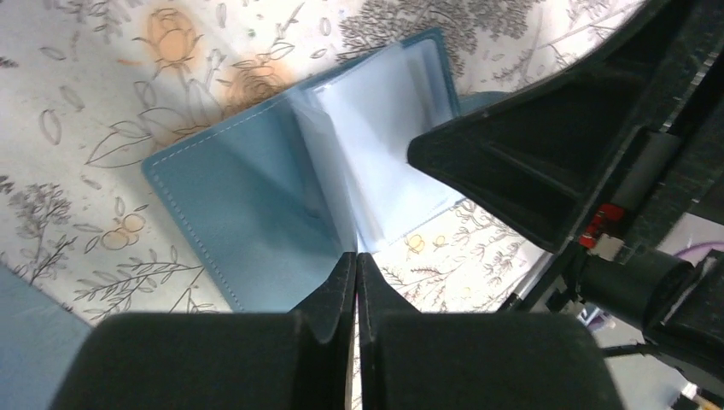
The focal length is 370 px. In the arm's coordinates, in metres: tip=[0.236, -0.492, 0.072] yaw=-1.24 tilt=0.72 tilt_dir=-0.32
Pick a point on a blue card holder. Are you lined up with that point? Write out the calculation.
Blue card holder: pixel (232, 178)
Going straight down, the gripper lands at: (313, 217)
Error right in the image: about -0.038 m
Error up in the image: about 0.025 m
Image right, in the arm's axes = (cos(yaw), sin(yaw)) = (cos(-1.24), sin(-1.24)) = (0.325, -0.946)
Image up, in the arm's axes = (-sin(yaw), cos(yaw)) = (0.946, 0.325)
Move = error right * image right + error up * image up = -0.038 * (0.325, -0.946) + 0.025 * (0.946, 0.325) = (0.011, 0.044) m
New position = tip + move = (0.236, -0.492) + (0.011, 0.044) = (0.247, -0.448) m
Distance to move = sqrt(0.011^2 + 0.044^2) = 0.045 m
Lined up (within 0.02 m)? 0.045 >= 0.02, so no
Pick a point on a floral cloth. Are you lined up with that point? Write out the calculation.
Floral cloth: pixel (126, 72)
Going straight down, the gripper lands at: (313, 217)
Error right in the image: about -0.073 m
Error up in the image: about 0.071 m
Image right, in the arm's axes = (cos(yaw), sin(yaw)) = (cos(-1.24), sin(-1.24)) = (0.325, -0.946)
Image up, in the arm's axes = (-sin(yaw), cos(yaw)) = (0.946, 0.325)
Move = error right * image right + error up * image up = -0.073 * (0.325, -0.946) + 0.071 * (0.946, 0.325) = (0.043, 0.092) m
New position = tip + move = (0.236, -0.492) + (0.043, 0.092) = (0.279, -0.400) m
Distance to move = sqrt(0.043^2 + 0.092^2) = 0.102 m
Lined up (within 0.02 m)? 0.102 >= 0.02, so no
